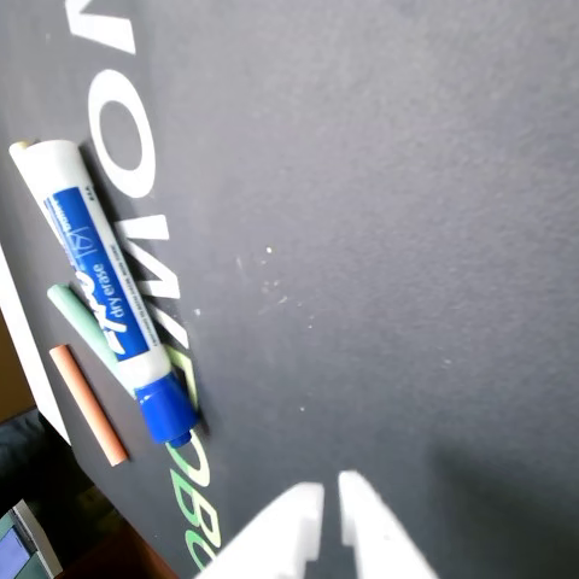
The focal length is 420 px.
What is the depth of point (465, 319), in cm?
7.8
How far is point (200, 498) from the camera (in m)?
0.20
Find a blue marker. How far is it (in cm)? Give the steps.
Location: (52, 168)
Edges: (40, 142), (187, 441)
Size in the image = sqrt((187 - 40)^2 + (441 - 142)^2) = 333 px
True size: about 12.1 cm
Depth = focal length * true size / size in the image = 420 * 12.1 / 333 = 15.3 cm
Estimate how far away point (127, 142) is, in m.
0.13
